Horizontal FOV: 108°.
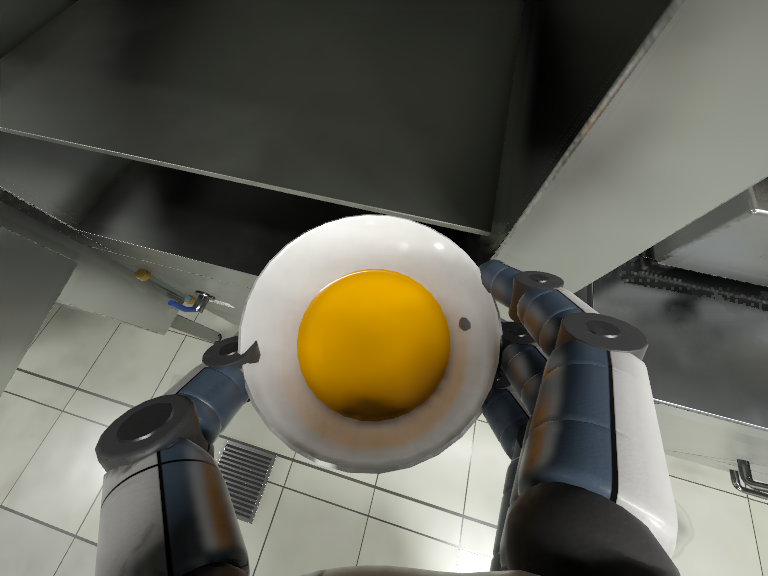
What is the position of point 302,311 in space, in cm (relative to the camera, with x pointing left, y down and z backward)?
(4.1, 1.2, -14.1)

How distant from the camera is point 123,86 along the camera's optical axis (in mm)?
292

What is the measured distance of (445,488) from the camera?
3.089 ft

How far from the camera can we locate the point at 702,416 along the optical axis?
12.15 inches

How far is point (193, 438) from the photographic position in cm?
7.9

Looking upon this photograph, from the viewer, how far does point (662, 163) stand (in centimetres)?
10.8

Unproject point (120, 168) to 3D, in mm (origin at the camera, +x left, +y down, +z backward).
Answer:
(432, -196, -456)

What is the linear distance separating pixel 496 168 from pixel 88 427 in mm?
1549

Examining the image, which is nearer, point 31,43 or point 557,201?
point 557,201

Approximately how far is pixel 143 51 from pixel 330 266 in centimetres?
39.6

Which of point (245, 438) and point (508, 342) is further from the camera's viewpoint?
point (245, 438)

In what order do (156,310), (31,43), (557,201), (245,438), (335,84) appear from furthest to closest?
(245,438)
(156,310)
(31,43)
(335,84)
(557,201)

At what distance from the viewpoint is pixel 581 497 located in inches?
1.43

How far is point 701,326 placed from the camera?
1.110ft

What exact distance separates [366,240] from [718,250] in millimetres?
419

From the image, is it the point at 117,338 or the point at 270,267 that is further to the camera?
the point at 117,338

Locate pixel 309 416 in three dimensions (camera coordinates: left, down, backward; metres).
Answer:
(0.030, 0.051, -0.111)

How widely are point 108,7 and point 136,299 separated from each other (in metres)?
0.620

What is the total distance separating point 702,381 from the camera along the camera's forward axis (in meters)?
0.314

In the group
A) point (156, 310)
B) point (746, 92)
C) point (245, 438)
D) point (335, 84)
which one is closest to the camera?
point (746, 92)

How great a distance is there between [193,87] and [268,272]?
0.304m

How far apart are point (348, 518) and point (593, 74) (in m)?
1.179

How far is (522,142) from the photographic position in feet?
0.621
